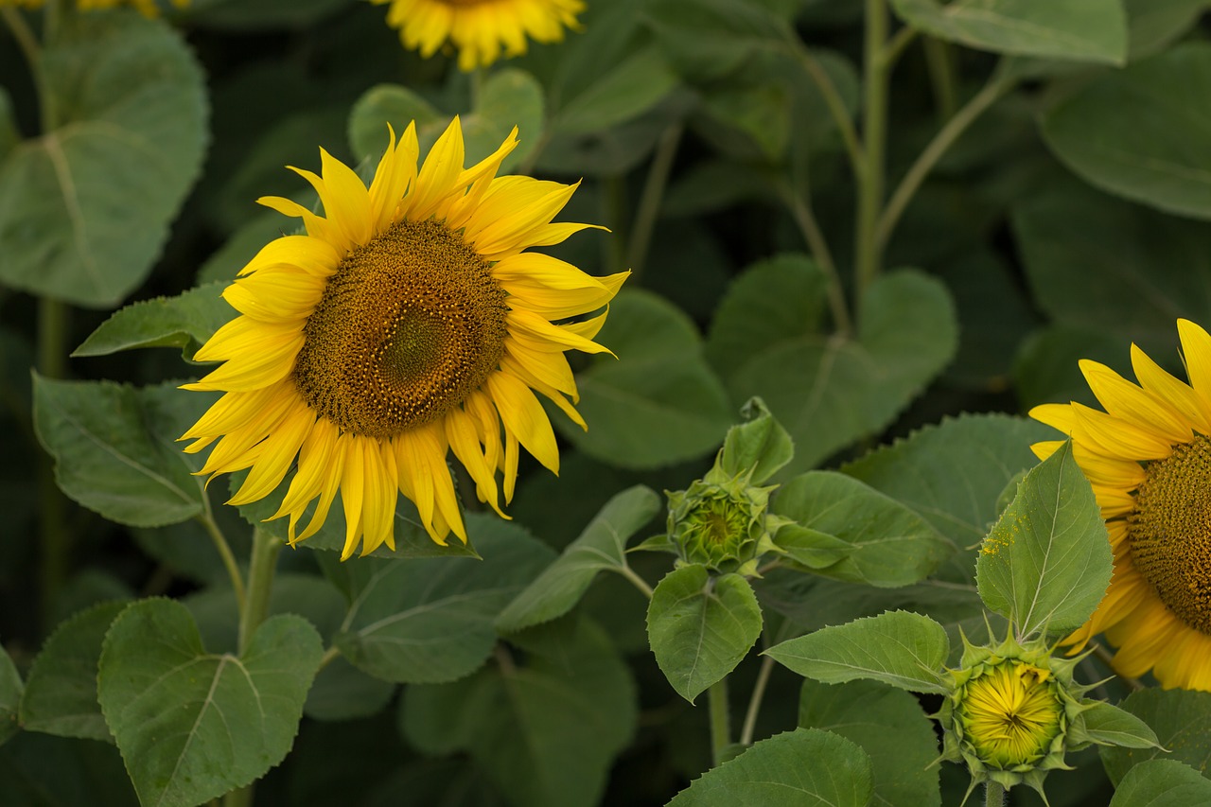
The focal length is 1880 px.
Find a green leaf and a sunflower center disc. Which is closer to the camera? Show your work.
Green leaf: at (833, 363), depth ≈ 120.3 cm
Sunflower center disc: at (401, 332), depth ≈ 80.1 cm
Depths: 80.1 < 120.3
Answer: sunflower center disc
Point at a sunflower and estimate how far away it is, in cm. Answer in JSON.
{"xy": [398, 343], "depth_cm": 80.1}
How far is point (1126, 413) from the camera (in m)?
0.81
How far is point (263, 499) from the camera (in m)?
0.81
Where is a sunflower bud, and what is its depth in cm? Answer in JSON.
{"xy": [1012, 714], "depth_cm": 72.7}
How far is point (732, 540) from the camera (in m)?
0.80
